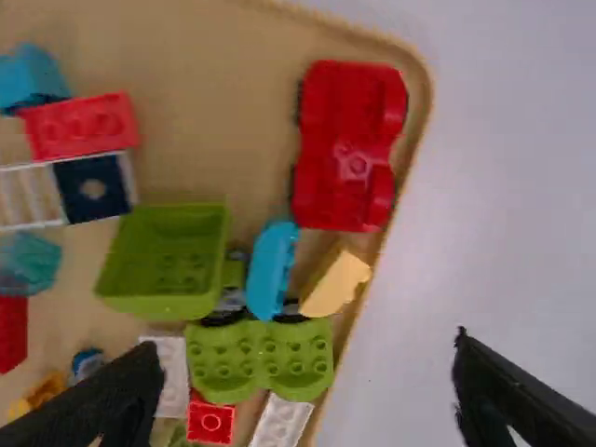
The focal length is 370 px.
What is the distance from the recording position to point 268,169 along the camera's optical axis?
9.18 inches

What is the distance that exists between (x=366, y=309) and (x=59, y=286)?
0.713ft

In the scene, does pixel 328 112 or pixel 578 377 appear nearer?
pixel 328 112

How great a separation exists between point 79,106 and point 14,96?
3.1 centimetres

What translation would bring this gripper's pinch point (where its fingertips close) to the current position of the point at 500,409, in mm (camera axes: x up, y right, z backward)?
(-2, 39, 22)

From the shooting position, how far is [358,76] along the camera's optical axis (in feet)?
0.644

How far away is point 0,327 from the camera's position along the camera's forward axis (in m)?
0.238

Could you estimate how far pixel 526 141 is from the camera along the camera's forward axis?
0.753 feet

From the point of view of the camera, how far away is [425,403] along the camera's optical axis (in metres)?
0.272

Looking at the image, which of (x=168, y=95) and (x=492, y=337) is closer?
(x=168, y=95)

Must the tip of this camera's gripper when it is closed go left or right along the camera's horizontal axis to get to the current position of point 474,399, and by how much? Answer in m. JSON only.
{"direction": "right", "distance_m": 0.038}

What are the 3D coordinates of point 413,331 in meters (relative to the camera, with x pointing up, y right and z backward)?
(-0.074, 0.076, -0.259)

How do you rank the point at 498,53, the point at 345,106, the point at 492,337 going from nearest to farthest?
1. the point at 345,106
2. the point at 498,53
3. the point at 492,337

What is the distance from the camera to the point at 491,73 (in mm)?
221

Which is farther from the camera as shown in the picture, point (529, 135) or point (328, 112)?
point (529, 135)

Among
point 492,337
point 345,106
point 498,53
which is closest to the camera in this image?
point 345,106

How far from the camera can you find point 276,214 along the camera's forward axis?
0.784ft

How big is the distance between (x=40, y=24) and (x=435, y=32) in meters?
0.238

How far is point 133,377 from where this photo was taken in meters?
0.079

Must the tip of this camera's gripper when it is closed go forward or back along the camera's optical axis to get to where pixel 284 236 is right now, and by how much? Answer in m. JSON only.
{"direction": "forward", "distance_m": 0.115}

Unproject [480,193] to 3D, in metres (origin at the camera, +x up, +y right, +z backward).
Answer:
(0.022, 0.114, -0.237)

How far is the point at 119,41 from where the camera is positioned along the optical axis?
0.218m

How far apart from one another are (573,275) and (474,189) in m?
0.094

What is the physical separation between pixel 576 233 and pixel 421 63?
6.09 inches

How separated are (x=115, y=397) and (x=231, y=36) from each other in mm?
207

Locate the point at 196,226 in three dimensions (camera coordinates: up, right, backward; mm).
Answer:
(0, -68, -225)

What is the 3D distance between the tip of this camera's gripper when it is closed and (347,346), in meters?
0.164
